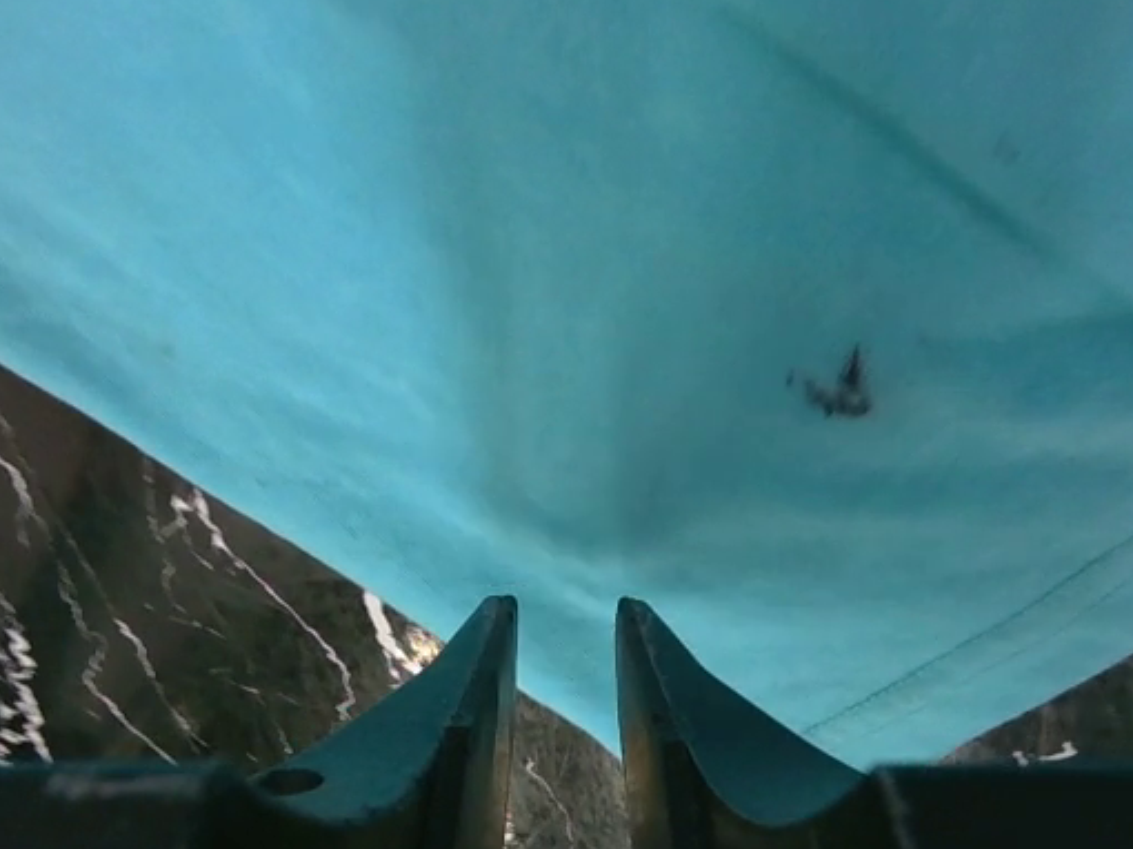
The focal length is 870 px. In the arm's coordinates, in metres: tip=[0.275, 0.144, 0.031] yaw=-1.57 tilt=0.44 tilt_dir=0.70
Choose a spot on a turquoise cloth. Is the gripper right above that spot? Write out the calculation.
Turquoise cloth: pixel (458, 263)
Spot straight below the gripper: (591, 562)
Offset right in the image ≈ -0.022 m
Offset up in the image ≈ 0.055 m
Image right, in the arm's axes = (cos(yaw), sin(yaw)) = (cos(-1.57), sin(-1.57)) = (0.001, -1.000)
Image up, in the arm's axes = (-sin(yaw), cos(yaw)) = (1.000, 0.001)
Move = offset right * image right + offset up * image up = -0.022 * (0.001, -1.000) + 0.055 * (1.000, 0.001) = (0.055, 0.022) m
New position = tip + move = (0.275, 0.144) + (0.055, 0.022) = (0.330, 0.166) m
Length of the move = sqrt(0.055^2 + 0.022^2) = 0.059 m
Lined up (within 0.02 m)? 0.059 >= 0.02, so no
